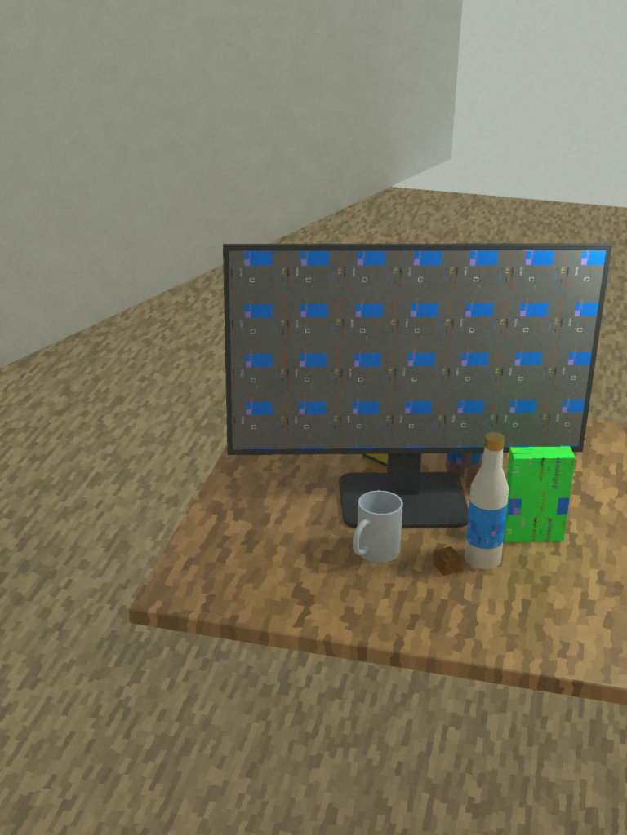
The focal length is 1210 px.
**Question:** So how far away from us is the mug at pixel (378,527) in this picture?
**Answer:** about 195 cm

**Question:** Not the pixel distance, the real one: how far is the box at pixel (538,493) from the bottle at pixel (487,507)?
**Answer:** about 13 cm

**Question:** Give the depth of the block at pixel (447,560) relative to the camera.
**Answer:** about 194 cm

